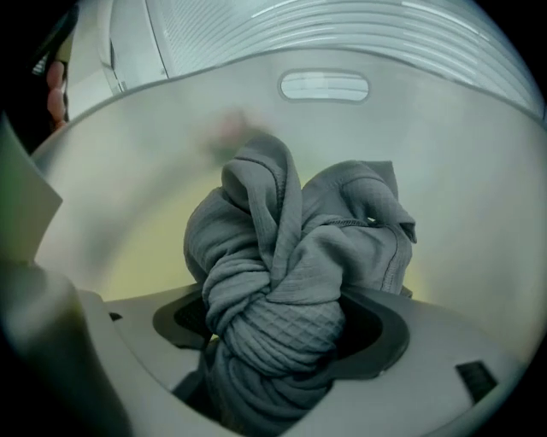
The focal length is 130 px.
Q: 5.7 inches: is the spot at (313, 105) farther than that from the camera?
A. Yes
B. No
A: A. Yes
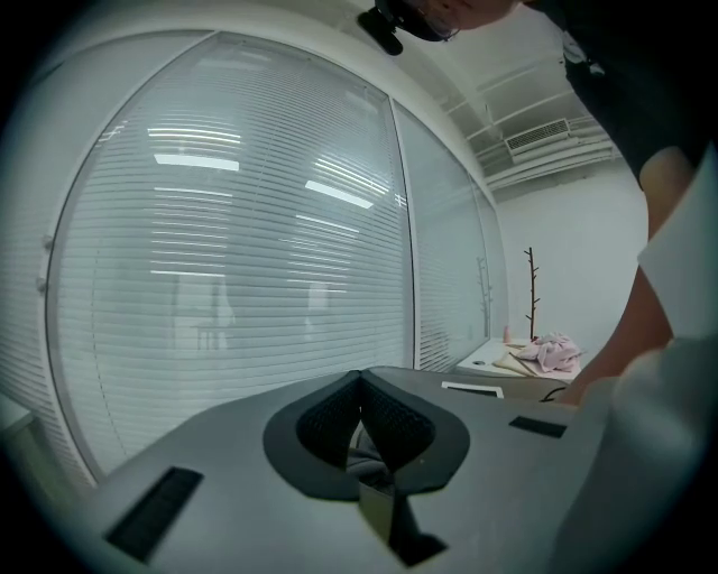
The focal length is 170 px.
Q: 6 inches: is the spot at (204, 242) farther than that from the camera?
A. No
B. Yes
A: B. Yes
